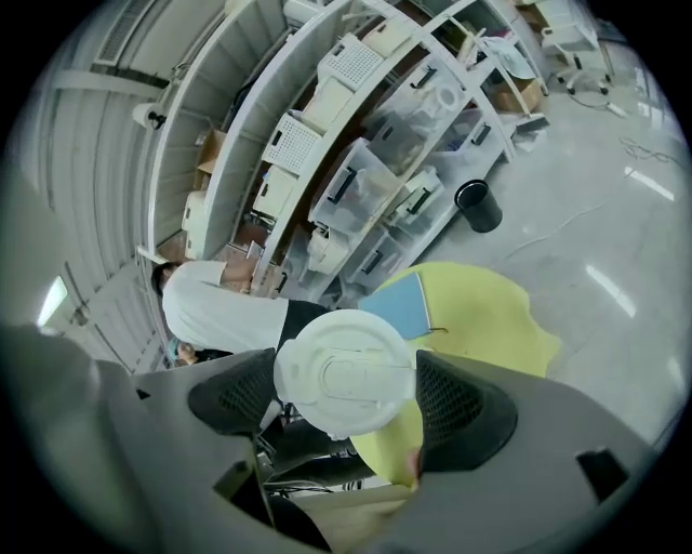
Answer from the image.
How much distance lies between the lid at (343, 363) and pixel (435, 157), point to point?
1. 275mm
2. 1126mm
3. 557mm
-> 2.
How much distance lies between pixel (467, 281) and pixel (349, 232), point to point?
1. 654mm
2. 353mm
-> 1.
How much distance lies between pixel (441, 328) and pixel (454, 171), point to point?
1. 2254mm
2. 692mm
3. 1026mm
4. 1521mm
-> 3.
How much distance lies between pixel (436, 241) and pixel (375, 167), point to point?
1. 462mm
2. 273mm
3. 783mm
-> 3.
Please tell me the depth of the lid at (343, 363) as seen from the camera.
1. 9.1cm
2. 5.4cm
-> 1.
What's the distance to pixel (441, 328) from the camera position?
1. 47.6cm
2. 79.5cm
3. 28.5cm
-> 3.
